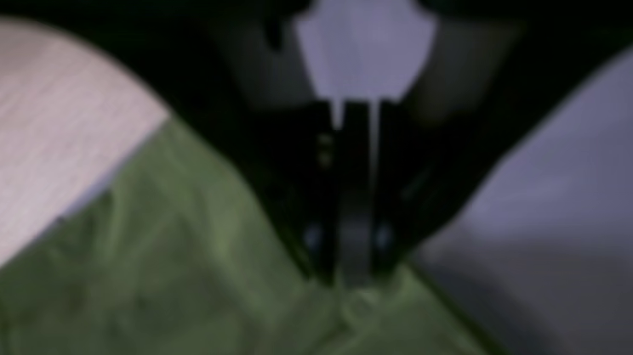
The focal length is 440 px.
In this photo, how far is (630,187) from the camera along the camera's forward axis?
129 mm

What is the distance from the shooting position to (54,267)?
18.1 centimetres

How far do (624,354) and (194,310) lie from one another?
0.14 metres

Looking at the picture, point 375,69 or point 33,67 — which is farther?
point 33,67

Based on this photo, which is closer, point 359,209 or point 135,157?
point 359,209

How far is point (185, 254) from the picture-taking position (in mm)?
171

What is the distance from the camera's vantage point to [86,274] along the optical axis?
0.583 feet

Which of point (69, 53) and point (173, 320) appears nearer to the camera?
point (173, 320)

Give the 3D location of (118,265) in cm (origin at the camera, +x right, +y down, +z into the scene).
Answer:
(-7.4, 3.4, 17.6)

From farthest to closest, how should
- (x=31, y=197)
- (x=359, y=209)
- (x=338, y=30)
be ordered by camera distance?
(x=31, y=197) > (x=338, y=30) > (x=359, y=209)

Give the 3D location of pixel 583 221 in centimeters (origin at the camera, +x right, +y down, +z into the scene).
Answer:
(8.2, 1.4, 12.9)

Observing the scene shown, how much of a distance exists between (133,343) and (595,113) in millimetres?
176

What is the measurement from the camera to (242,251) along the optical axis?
16.4 cm

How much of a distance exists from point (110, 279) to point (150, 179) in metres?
0.04

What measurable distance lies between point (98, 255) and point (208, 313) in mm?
51

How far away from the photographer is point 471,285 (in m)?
0.13

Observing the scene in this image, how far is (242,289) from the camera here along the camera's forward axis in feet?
0.52

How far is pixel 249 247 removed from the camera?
0.16 meters

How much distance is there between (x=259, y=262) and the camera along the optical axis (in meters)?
0.16

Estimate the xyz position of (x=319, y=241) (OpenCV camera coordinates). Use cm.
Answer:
(0.0, 1.5, 9.6)

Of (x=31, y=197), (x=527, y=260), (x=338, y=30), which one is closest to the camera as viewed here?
(x=527, y=260)
